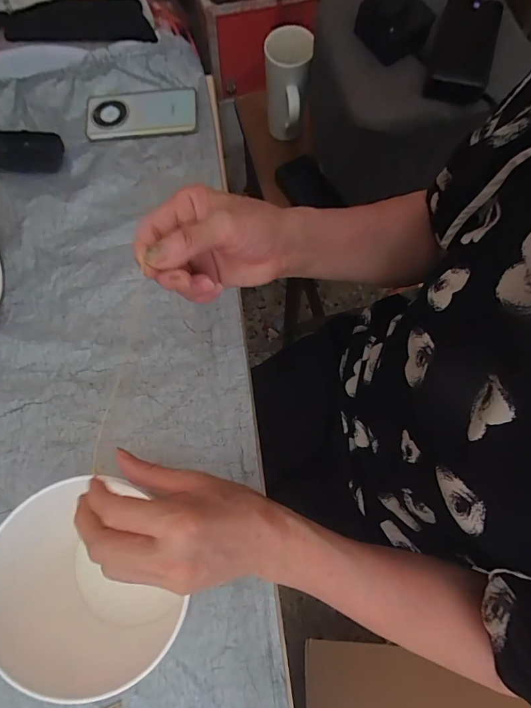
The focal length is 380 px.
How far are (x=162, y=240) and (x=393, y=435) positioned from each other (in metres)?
0.276

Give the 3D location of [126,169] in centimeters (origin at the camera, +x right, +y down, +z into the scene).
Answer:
(-20.2, -25.0, 58.2)

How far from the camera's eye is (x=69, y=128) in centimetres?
61.1

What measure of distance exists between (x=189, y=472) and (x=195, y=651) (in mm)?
233

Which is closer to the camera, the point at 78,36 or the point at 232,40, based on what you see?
the point at 78,36

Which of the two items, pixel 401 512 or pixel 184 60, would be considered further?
pixel 184 60

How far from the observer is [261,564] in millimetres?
248

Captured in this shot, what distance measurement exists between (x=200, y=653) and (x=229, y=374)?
12.17 inches

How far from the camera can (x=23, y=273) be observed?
0.520m

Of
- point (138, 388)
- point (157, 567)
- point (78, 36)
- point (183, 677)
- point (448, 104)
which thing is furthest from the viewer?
point (78, 36)

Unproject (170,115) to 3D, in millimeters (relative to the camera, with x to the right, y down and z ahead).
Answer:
(-146, -339, 627)

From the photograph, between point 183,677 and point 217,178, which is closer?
point 183,677

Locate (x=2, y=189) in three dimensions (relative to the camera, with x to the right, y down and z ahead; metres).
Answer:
(-0.370, -0.217, 0.555)

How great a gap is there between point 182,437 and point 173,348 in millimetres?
115

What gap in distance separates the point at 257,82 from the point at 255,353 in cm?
78.7

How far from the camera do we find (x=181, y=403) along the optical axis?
454 mm

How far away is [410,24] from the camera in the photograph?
1.962ft

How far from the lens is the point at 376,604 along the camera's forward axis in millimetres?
264

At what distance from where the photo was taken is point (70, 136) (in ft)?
1.970

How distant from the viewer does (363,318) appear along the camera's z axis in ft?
1.649

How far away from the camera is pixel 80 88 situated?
2.086 ft

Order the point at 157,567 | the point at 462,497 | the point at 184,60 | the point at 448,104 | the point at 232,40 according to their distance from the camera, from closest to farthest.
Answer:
the point at 157,567 → the point at 462,497 → the point at 448,104 → the point at 184,60 → the point at 232,40

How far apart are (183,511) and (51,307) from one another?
15.37 inches
